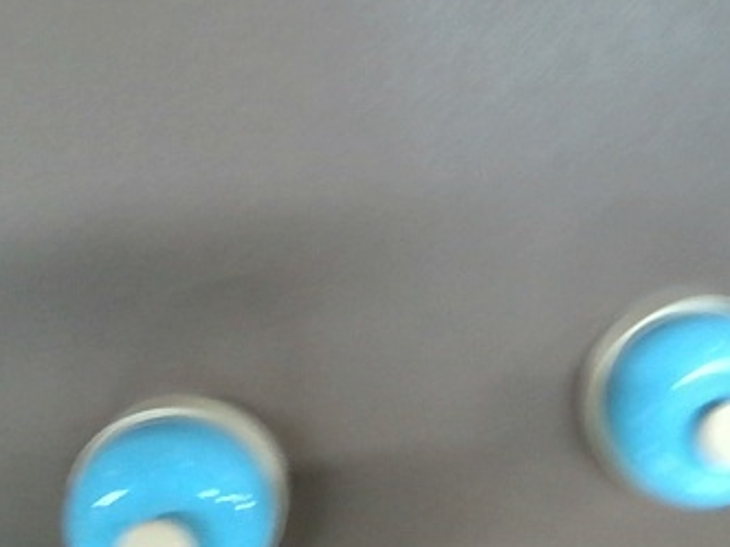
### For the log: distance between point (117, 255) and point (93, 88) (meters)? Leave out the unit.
0.049

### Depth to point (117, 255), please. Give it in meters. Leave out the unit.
0.260

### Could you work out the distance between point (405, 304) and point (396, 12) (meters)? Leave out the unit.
0.087

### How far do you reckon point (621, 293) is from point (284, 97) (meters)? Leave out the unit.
0.118

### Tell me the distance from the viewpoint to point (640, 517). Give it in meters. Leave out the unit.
0.270

